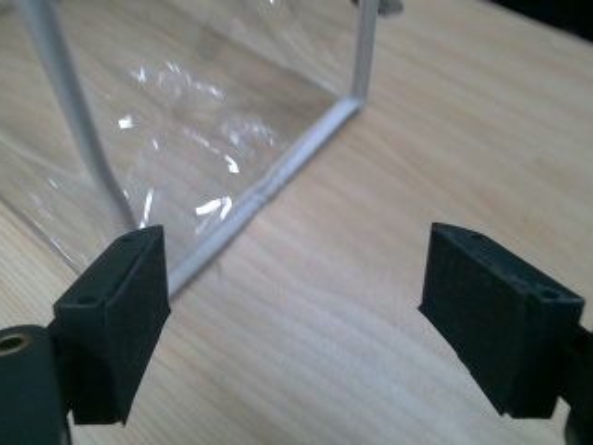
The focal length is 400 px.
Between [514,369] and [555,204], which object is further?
[555,204]

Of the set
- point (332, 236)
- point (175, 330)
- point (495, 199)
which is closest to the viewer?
point (175, 330)

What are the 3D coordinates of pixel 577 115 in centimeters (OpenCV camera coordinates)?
(19.6, -7.5, 29.8)

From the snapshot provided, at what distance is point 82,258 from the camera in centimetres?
17.6

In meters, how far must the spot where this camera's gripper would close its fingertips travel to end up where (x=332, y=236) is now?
0.10

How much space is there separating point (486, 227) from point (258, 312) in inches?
5.30

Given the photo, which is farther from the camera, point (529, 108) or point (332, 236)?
point (529, 108)

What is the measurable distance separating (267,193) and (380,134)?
91 mm

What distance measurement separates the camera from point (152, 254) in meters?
0.09

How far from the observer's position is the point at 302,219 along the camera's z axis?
0.21 metres

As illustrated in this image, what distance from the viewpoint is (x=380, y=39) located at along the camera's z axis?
320 mm

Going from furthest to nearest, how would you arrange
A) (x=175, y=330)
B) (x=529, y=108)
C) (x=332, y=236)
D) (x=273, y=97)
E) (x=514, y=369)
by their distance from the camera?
1. (x=529, y=108)
2. (x=273, y=97)
3. (x=332, y=236)
4. (x=175, y=330)
5. (x=514, y=369)

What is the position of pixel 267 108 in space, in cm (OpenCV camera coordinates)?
(-1.9, -7.2, 25.5)

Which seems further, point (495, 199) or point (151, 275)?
point (495, 199)

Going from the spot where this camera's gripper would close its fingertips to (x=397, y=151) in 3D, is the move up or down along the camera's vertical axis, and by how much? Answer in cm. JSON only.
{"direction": "up", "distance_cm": 5.0}

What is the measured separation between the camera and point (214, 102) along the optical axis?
0.25 meters

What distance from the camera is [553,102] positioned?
0.30 m

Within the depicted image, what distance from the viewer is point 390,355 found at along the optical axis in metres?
0.18

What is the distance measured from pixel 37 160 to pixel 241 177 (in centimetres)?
10.8

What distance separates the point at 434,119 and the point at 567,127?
96 millimetres

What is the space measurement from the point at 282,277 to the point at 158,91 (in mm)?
147

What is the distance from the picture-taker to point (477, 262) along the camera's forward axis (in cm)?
8.3

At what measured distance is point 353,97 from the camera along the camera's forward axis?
272mm

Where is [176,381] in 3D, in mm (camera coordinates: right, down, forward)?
(-47, 62, 155)

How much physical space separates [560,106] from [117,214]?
307 millimetres

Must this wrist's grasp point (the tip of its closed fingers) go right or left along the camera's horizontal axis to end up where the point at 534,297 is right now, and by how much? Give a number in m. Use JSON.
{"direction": "right", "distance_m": 0.040}

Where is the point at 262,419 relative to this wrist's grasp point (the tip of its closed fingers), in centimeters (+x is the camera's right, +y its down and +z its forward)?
(-1.3, 6.9, 4.0)
